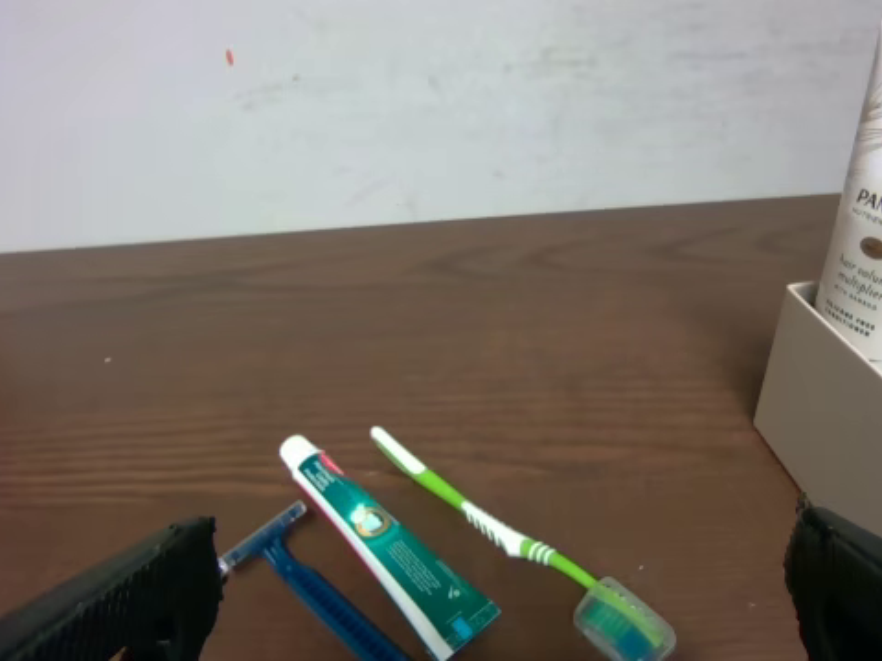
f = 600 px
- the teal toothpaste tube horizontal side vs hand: Left
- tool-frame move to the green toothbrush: 0.054 m right, 0.137 m down, 0.089 m forward
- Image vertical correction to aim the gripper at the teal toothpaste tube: Down
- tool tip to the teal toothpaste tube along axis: 0.102 m
